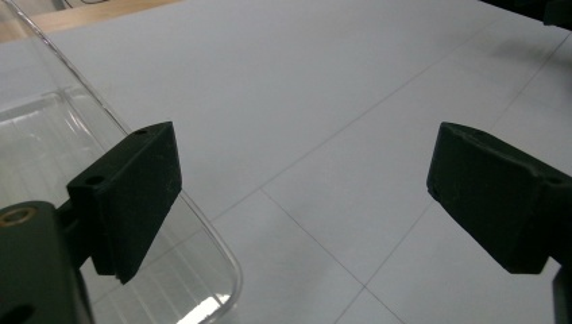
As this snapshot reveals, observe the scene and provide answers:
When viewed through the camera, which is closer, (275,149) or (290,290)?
(290,290)

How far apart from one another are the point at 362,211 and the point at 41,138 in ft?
0.77

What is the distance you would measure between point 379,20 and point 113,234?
17.64 inches

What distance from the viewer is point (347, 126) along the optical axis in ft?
0.84

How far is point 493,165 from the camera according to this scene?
7.1 cm

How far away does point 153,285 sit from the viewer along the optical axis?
5.97 inches

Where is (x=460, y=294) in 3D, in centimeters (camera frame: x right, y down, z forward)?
(10.2, 7.7, 16.8)

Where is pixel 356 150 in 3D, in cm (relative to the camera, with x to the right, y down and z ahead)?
(5.8, -0.9, 23.6)

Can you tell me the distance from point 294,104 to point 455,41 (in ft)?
0.93

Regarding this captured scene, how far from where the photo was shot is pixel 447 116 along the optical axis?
0.919 feet

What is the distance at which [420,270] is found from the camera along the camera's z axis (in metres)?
0.17

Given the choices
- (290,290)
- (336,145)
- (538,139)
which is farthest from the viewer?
(538,139)

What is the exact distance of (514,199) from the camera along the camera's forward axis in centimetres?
6.5

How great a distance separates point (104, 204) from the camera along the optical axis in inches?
2.40

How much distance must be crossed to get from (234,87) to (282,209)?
0.14 meters

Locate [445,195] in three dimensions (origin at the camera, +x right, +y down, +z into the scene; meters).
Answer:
(0.048, 0.010, 0.086)

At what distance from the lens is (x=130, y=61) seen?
28.7 centimetres

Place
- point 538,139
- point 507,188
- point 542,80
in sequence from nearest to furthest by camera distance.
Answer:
point 507,188 < point 538,139 < point 542,80

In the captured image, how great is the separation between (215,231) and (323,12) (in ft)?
1.18

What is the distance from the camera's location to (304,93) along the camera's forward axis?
0.28 m

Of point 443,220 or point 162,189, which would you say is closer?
point 162,189

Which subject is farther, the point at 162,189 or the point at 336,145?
the point at 336,145

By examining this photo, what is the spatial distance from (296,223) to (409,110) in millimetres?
173
